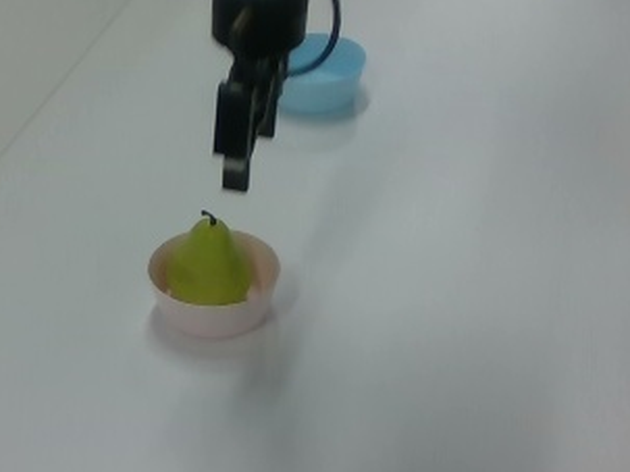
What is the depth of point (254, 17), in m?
0.95
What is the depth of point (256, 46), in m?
0.96
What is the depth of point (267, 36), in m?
0.95
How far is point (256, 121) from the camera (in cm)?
98.8
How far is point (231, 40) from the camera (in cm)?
96.5
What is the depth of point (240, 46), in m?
0.96
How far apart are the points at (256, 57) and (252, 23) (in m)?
0.03
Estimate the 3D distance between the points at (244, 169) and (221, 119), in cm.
5.9
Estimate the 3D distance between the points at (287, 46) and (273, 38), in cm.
1.6
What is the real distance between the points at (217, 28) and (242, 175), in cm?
11.8
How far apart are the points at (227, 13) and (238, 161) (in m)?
0.12
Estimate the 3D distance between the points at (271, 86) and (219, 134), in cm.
6.0
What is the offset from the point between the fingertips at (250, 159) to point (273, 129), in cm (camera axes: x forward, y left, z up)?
2.8, -2.2, 2.7
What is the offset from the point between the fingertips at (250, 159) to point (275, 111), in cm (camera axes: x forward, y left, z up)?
1.8, -2.3, 4.2
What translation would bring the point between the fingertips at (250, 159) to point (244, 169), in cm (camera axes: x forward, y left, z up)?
-5.3, 1.0, -1.2
